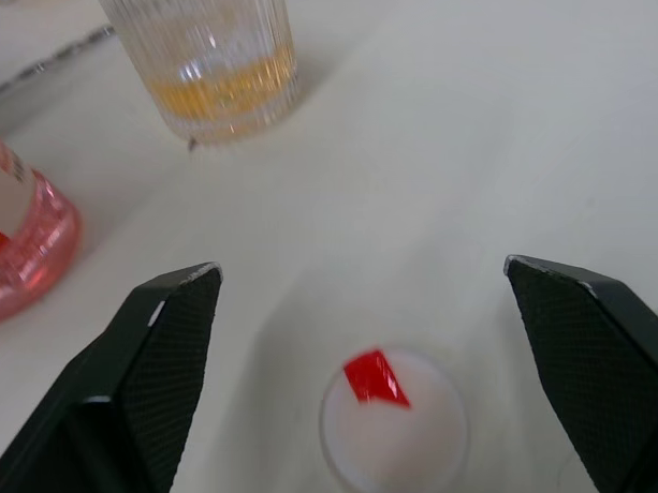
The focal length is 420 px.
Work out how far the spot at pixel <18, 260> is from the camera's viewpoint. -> 13.9 centimetres
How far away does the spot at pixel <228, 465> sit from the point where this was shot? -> 10.6 centimetres
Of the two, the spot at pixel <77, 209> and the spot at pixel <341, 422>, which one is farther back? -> The spot at pixel <77, 209>
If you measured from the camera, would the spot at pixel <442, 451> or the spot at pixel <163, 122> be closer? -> The spot at pixel <442, 451>
